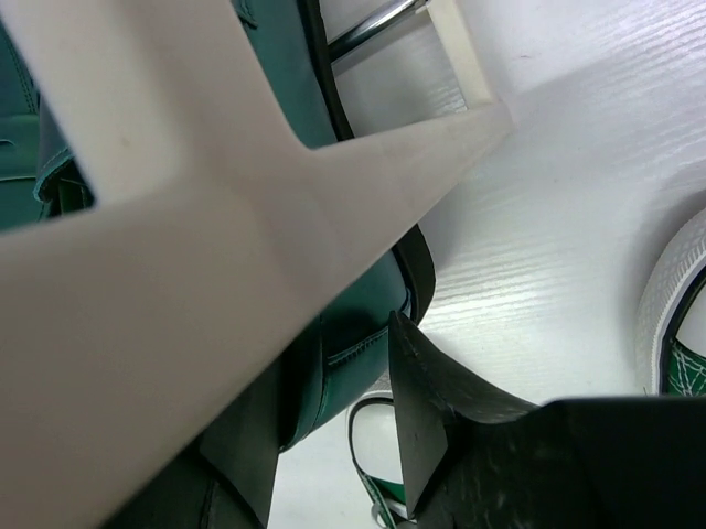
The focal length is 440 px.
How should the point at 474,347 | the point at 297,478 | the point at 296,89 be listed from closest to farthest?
the point at 296,89
the point at 474,347
the point at 297,478

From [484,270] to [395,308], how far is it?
0.082 meters

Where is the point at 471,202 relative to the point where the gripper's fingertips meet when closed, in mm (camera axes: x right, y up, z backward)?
(63, 52, -68)

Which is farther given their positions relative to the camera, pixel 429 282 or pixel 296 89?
pixel 429 282

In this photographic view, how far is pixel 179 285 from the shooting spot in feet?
0.176

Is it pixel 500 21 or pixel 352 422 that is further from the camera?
pixel 352 422

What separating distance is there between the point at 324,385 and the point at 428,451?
7.0 centimetres

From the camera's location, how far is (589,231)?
0.200m

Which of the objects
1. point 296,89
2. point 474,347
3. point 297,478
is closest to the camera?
point 296,89

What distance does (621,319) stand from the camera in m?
0.208

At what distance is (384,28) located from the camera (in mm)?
201

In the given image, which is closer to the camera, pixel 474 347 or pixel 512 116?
pixel 512 116

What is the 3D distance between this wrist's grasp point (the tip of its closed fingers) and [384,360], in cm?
2.8

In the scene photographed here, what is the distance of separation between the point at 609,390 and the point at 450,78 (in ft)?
0.574

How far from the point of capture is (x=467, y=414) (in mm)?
65

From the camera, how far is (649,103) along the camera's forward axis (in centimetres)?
17.5

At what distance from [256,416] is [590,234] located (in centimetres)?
17.6

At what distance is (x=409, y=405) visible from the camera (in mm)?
89

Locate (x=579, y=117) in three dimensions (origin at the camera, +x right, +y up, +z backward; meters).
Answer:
(0.097, 0.065, -0.187)

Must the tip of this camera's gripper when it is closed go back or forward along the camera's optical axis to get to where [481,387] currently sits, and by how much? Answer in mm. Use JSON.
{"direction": "back", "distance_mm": 65}

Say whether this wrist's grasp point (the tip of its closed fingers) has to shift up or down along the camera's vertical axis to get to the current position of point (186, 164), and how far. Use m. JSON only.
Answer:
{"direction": "up", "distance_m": 0.034}

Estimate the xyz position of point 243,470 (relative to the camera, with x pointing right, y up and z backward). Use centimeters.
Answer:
(-2.1, -3.8, -8.1)

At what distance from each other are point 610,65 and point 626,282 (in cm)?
9.6

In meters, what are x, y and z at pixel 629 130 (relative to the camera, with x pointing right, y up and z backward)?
(0.115, 0.058, -0.181)

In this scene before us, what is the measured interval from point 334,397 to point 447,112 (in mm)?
141

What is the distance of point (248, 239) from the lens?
6.2 centimetres

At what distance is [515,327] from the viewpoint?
230mm
